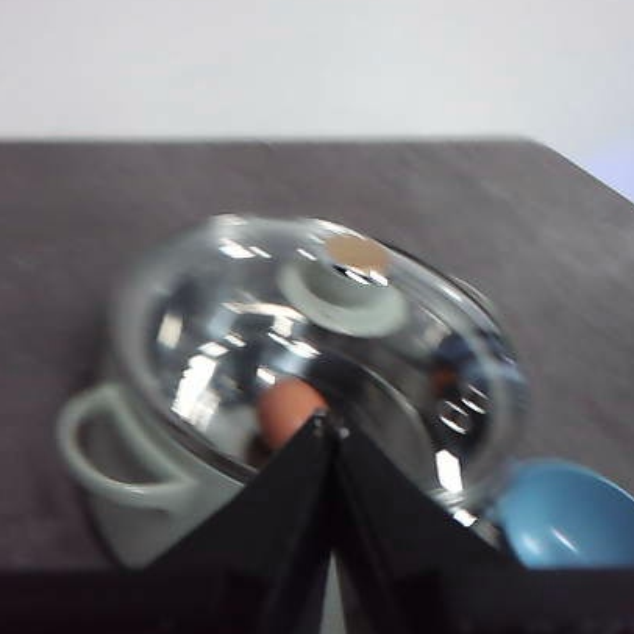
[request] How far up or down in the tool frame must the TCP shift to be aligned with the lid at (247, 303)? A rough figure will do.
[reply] You'd move 9 centimetres down.
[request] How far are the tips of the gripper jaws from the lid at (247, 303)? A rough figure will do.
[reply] It measures 33 centimetres.
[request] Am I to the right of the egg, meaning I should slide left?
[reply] Yes.
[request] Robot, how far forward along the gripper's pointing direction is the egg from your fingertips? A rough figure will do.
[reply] Approx. 28 centimetres.
